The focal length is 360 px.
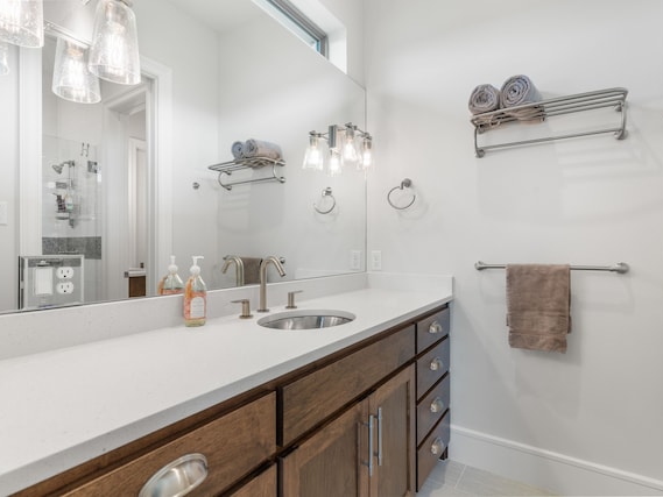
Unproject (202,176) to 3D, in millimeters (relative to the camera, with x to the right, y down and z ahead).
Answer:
(-487, -273, 1360)

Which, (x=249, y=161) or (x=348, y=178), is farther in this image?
(x=348, y=178)

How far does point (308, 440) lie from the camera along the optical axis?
0.87 meters

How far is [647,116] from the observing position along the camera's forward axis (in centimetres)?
142

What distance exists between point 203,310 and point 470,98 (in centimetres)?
157

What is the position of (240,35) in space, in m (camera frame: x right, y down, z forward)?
(-0.38, -0.89, 1.50)

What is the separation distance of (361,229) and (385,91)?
0.85 m

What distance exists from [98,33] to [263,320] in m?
1.02

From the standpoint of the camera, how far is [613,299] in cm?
149

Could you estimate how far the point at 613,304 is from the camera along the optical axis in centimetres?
149

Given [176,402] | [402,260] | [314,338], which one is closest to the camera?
[176,402]

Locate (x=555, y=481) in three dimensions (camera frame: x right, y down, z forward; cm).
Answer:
(104, 108, 160)

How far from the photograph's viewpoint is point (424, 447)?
4.98 feet

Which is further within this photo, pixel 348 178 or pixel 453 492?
pixel 348 178

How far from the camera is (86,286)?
1.02m

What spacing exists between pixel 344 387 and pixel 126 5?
125cm

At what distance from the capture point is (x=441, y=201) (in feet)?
6.33

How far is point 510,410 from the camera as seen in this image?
1.73 meters

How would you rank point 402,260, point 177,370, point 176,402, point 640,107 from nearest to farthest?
1. point 176,402
2. point 177,370
3. point 640,107
4. point 402,260

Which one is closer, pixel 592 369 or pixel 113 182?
pixel 113 182

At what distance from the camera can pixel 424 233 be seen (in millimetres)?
1984

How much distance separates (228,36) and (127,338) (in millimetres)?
1207

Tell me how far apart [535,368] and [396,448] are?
840mm
